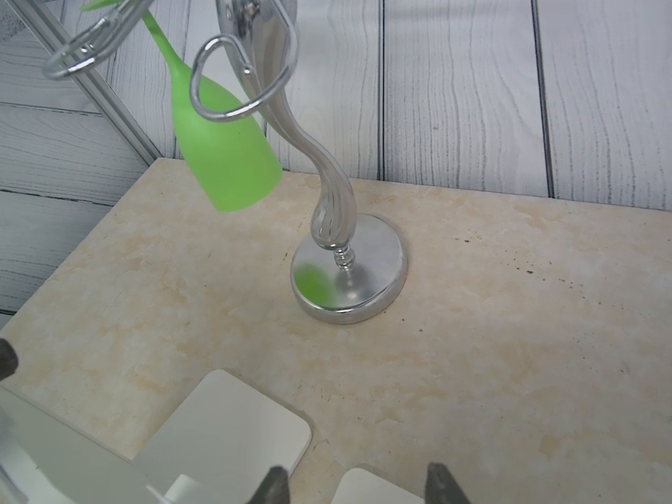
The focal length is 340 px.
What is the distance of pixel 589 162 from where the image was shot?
1.210 ft

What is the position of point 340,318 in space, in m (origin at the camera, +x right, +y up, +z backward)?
(0.006, -0.072, -0.375)

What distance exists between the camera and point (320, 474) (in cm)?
29.7

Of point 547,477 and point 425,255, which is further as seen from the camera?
point 425,255

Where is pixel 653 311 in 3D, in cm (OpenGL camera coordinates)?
(30.2, -5.3, -29.6)

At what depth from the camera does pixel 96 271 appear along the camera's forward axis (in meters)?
0.56

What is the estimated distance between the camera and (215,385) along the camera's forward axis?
37.6cm

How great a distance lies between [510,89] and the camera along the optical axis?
1.188 feet

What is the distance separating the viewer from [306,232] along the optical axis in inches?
18.94

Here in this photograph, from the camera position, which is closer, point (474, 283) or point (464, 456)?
point (464, 456)

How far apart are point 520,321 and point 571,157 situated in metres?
0.19

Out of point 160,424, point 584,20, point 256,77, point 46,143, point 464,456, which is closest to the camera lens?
point 256,77

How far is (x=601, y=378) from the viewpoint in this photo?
0.907ft

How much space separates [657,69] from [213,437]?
1.724ft

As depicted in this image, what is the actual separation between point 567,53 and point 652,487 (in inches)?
13.90

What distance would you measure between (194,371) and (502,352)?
34.2 centimetres

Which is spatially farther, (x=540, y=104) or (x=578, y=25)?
(x=540, y=104)

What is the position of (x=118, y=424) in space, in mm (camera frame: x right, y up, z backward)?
(-245, -183, -386)

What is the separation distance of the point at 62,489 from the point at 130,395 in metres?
0.30

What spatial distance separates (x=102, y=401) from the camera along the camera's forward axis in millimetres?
409

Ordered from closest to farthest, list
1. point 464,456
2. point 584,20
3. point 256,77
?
point 256,77 → point 464,456 → point 584,20

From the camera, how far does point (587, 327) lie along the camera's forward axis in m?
0.30

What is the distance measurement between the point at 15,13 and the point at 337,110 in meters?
0.49
